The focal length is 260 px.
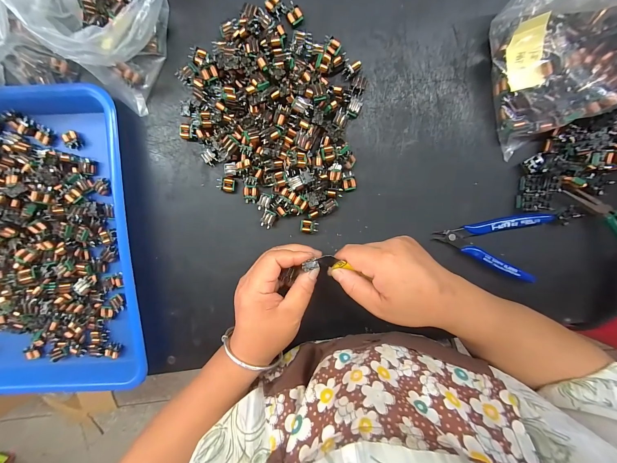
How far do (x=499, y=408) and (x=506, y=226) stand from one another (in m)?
0.18

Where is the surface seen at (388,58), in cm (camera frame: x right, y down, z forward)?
(8.6, -18.5, 28.0)

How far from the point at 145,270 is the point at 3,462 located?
158.0 cm

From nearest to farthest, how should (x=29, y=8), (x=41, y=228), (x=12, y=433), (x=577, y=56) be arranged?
(x=29, y=8), (x=577, y=56), (x=41, y=228), (x=12, y=433)

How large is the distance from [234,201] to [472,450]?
29.1 cm

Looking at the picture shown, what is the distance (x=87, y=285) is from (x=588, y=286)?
582mm

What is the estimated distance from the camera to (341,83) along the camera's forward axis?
0.28 m

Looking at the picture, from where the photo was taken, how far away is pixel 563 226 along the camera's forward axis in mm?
290

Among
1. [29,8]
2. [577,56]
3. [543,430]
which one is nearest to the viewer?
[543,430]

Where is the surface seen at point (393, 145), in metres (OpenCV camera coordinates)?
(0.096, -0.097, 0.291)

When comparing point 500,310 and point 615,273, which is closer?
point 500,310

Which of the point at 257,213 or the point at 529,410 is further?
the point at 257,213

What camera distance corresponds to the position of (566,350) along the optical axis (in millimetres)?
247

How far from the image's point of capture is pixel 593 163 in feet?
0.90

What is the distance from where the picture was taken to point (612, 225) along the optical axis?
0.28 metres

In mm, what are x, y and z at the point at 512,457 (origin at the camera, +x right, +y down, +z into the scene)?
(131, 145, 167)

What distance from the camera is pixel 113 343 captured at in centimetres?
31.2

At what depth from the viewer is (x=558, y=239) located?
30.2 centimetres

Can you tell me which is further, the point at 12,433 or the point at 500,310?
the point at 12,433

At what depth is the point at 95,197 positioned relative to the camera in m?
0.29

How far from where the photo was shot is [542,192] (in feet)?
0.93

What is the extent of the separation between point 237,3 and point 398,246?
299 millimetres

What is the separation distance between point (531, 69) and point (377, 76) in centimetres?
14.3
